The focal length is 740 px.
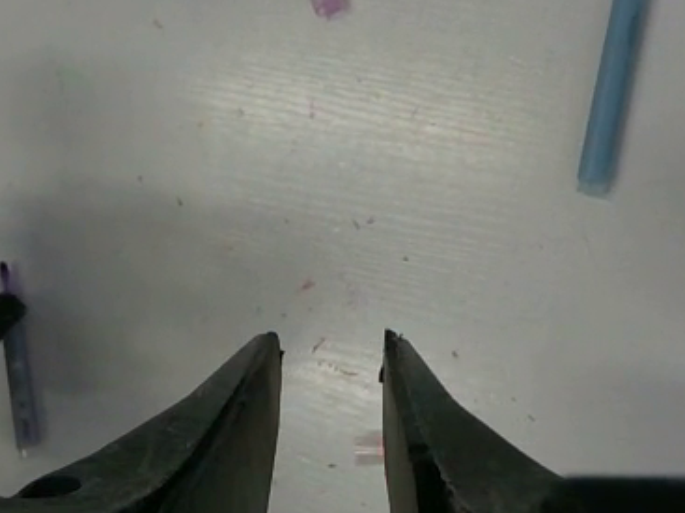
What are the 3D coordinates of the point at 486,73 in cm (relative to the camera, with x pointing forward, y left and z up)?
(29.9, -5.9, 7.5)

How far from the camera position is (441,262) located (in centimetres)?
31.0

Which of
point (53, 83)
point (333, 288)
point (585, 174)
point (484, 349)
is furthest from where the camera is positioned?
point (53, 83)

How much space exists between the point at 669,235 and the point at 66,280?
293 mm

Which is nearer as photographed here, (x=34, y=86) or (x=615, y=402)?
(x=615, y=402)

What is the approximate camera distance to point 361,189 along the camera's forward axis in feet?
1.059

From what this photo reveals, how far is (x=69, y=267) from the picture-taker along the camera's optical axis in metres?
0.388

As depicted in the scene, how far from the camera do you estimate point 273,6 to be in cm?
33.5

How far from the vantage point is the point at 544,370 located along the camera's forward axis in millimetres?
295

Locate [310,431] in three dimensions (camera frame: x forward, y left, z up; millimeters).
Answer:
(337, 14, -81)

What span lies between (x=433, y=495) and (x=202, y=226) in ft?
0.963

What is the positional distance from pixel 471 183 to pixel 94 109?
0.656 ft

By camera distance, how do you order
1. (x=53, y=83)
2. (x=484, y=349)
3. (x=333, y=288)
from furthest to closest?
(x=53, y=83) > (x=333, y=288) > (x=484, y=349)

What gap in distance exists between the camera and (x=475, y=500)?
2.72 inches

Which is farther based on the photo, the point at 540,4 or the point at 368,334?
the point at 368,334

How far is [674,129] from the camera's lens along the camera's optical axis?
0.895 feet

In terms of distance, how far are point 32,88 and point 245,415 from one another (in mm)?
343

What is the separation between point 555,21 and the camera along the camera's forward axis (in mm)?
288

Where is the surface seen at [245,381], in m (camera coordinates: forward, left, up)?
(0.114, 0.015, -0.019)

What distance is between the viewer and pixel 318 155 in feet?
1.082

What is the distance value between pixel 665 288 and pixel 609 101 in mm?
74

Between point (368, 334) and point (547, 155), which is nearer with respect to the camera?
point (547, 155)

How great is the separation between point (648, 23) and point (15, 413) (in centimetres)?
36.9
